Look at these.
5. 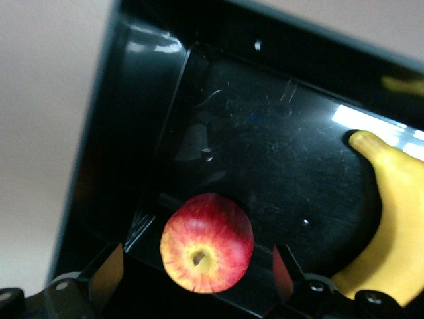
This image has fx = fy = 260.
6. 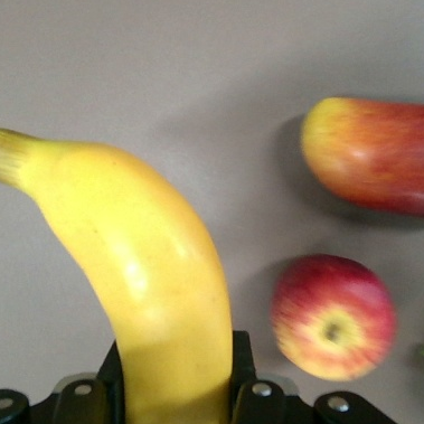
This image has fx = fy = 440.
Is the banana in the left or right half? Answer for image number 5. right
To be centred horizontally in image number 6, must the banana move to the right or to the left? right
